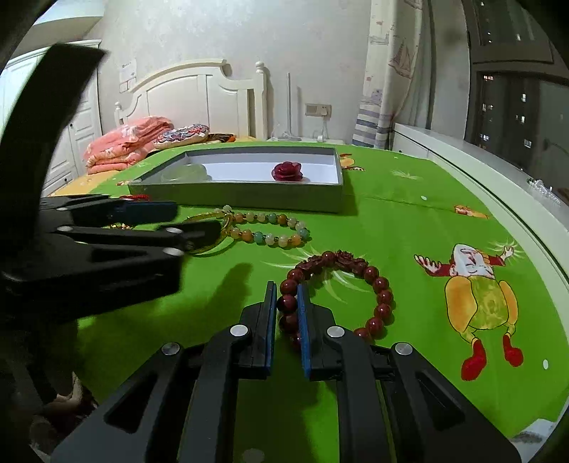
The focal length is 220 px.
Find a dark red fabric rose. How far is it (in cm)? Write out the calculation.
Pixel: (287, 171)
Opposite edges: (272, 171), (300, 171)
Size in pixels = 300 − 272 = 28 px
Actual size ≈ 3.7 cm
Depth = focal length × actual size / size in pixels = 220 × 3.7 / 28 = 29.1 cm
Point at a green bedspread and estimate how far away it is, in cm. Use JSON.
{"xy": [398, 208], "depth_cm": 24.4}
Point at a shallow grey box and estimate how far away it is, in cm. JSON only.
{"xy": [253, 169], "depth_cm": 34.8}
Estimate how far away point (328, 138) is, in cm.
138.5
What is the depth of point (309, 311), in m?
0.088
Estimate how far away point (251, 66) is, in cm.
117.4
